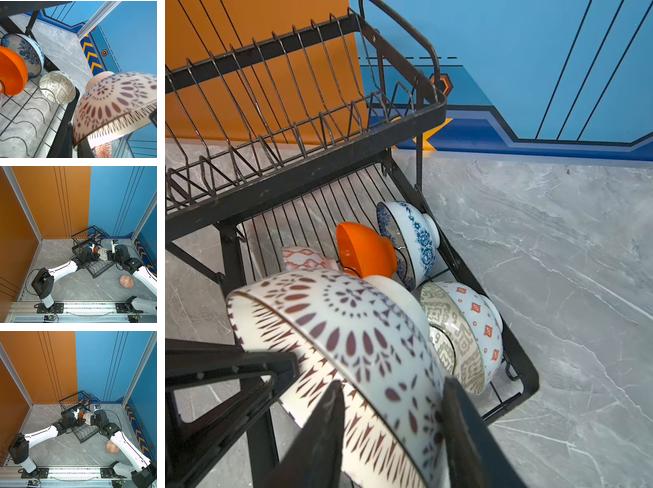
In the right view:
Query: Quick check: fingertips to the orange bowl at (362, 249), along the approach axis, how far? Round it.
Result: The orange bowl at (362, 249): 21 cm.
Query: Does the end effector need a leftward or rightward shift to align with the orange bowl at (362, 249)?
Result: Confirmed: left.
